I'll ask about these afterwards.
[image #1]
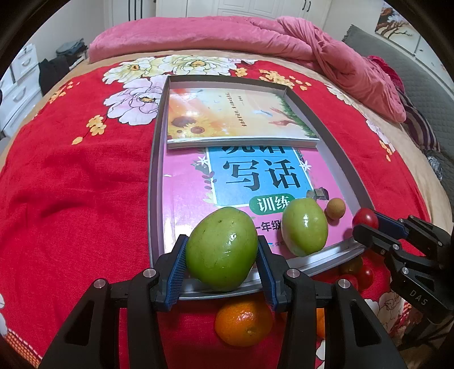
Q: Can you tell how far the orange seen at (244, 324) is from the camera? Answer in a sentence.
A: It's about 9.1 centimetres away.
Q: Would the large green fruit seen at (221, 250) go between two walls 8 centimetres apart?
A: yep
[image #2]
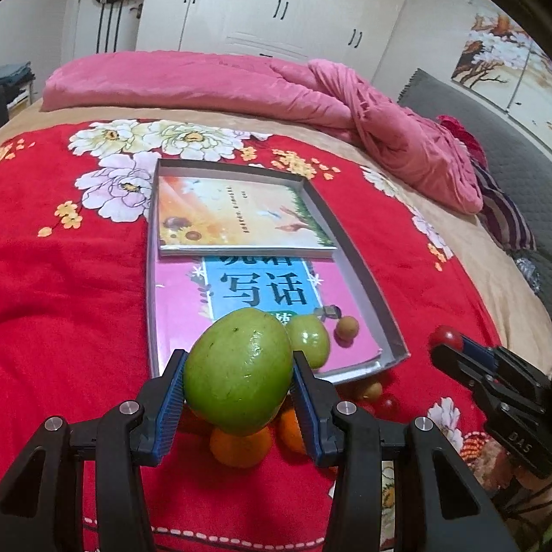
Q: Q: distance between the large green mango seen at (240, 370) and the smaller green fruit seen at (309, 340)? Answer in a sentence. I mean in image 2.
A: It comes to 11.5 centimetres.
